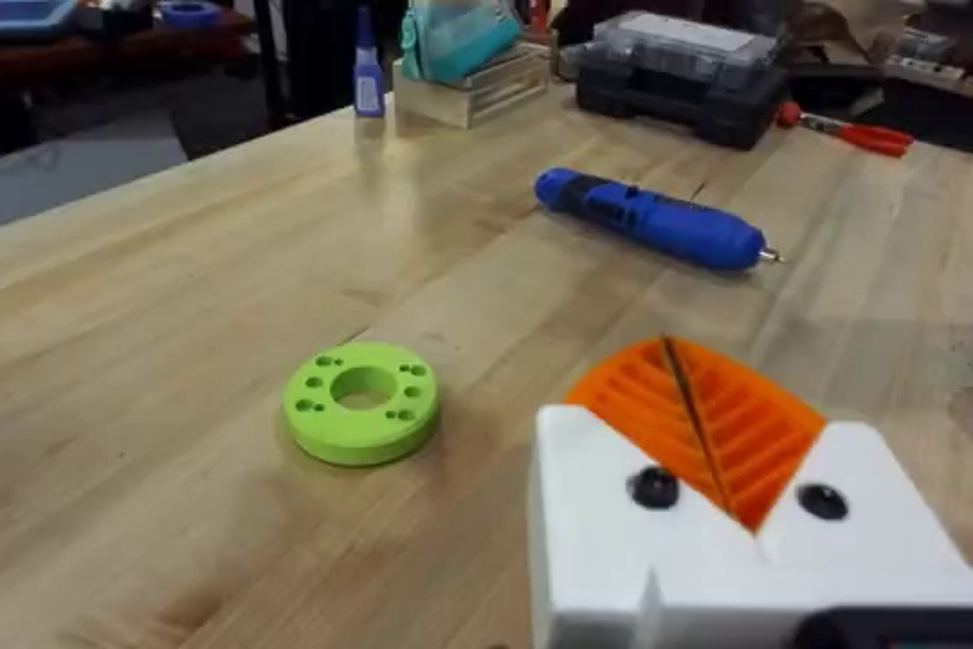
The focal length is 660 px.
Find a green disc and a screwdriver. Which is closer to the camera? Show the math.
Green disc: pixel (359, 399), depth ~ 40.2 cm
Screwdriver: pixel (703, 235), depth ~ 53.1 cm
Depths: 40.2 < 53.1
Closer to the camera: green disc
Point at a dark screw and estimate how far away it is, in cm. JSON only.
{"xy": [820, 498], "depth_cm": 13.7}
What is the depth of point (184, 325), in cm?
45.0
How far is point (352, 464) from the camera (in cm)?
36.3
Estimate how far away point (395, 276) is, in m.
0.516
